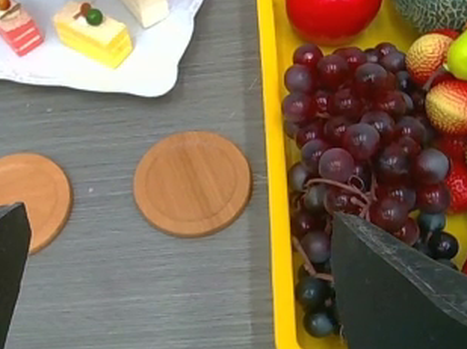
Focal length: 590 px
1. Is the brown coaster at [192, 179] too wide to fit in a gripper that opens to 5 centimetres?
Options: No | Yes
Yes
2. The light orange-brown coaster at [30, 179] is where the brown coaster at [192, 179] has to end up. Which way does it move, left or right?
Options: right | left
left
